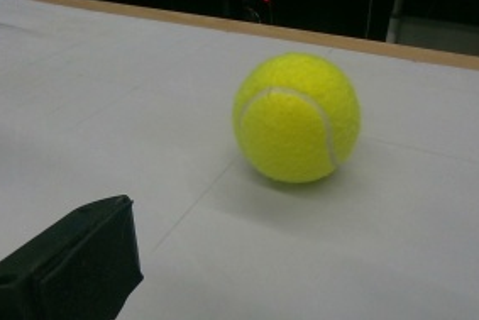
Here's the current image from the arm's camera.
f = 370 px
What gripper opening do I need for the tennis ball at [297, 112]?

About 6.2 cm.

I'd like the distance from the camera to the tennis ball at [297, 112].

About 16.6 cm.

